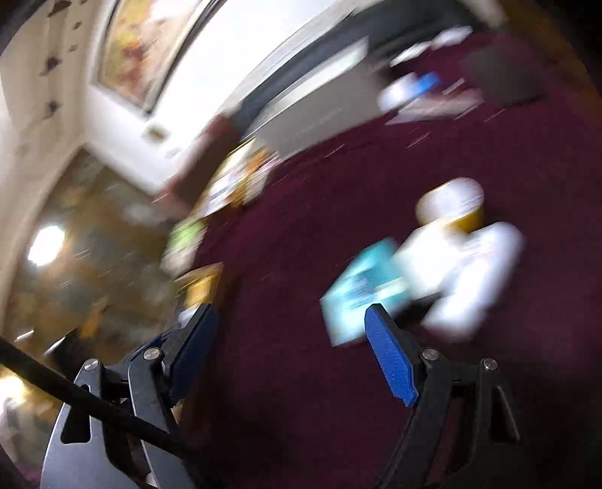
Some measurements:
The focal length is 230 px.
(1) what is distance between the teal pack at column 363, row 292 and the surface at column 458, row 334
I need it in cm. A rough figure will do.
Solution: 9 cm
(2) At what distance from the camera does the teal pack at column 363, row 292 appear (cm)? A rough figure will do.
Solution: 19 cm
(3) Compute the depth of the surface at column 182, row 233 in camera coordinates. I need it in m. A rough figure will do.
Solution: 2.54 m
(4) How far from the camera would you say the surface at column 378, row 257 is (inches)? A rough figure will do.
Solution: 8 in
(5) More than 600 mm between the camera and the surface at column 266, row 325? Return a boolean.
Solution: False
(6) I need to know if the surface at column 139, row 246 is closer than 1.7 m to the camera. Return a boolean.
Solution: False
